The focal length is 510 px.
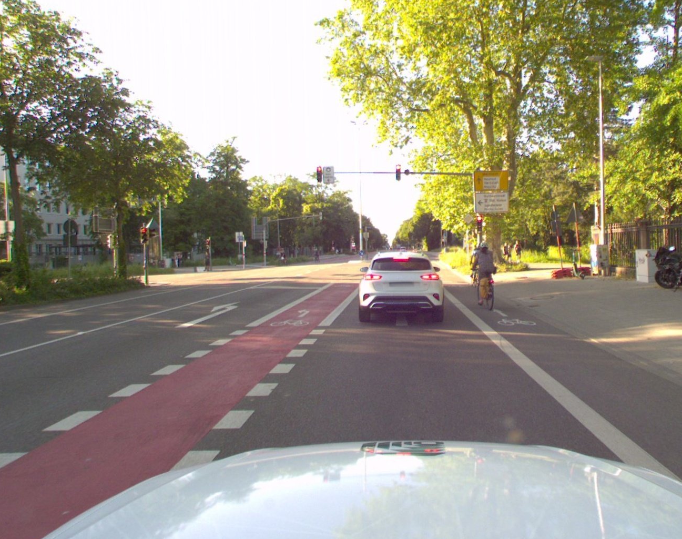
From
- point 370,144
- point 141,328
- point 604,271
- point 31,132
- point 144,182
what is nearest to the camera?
point 141,328

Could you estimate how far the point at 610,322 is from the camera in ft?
31.4

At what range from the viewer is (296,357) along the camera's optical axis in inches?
296

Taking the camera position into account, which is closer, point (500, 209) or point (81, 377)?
point (81, 377)

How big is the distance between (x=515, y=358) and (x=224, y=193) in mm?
64314

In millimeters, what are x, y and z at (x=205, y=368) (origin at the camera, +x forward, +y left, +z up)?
(6990, 1725, -1277)

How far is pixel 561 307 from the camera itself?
12057 millimetres

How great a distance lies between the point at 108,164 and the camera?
963 inches

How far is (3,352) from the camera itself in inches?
351

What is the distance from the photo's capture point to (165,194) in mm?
24150

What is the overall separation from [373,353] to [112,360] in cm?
375

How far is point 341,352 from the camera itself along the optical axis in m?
7.80

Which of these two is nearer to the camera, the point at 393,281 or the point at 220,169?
the point at 393,281

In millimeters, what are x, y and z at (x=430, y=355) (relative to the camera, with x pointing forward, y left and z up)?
(7371, -1342, -1220)

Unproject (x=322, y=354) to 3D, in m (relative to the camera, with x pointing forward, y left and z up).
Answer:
(7.68, 0.22, -1.23)

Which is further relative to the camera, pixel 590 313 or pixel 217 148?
pixel 217 148

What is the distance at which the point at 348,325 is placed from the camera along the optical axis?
10.4 m

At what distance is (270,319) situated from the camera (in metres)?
11.7

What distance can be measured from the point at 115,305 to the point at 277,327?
335 inches

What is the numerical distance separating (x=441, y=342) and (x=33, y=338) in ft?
25.6

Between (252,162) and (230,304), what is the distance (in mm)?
59599

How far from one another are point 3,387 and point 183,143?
72.9ft

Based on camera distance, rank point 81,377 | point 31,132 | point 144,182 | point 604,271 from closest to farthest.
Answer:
point 81,377 < point 31,132 < point 604,271 < point 144,182
